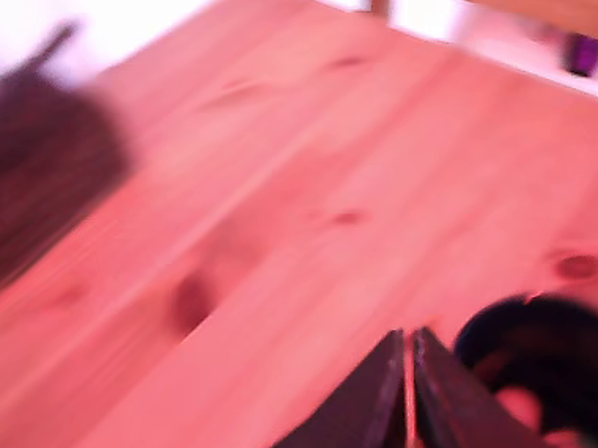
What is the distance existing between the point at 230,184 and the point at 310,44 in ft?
0.54

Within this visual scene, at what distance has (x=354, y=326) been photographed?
1.333ft

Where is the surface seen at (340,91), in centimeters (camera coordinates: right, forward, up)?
(3.2, 54.5, 10.2)

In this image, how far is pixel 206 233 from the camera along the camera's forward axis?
18.30 inches

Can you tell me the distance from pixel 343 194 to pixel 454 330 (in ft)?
0.41

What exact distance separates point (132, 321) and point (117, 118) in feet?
0.61

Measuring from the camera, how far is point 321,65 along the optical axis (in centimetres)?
56.9

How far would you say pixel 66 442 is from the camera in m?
0.38

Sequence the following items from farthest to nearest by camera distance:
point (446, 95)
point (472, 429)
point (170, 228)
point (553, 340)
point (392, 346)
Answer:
1. point (446, 95)
2. point (170, 228)
3. point (553, 340)
4. point (392, 346)
5. point (472, 429)

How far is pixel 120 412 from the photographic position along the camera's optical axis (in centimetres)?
38.9

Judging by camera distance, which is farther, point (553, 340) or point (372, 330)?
point (372, 330)

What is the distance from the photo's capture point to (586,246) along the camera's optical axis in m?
0.42

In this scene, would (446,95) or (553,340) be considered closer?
(553,340)

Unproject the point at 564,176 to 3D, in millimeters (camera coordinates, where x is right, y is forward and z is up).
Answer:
(176, 462, 31)

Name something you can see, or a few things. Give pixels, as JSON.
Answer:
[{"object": "pod", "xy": [520, 409]}]

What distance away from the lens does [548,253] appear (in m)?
0.42

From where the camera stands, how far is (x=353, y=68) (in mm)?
562

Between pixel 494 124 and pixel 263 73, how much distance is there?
188mm
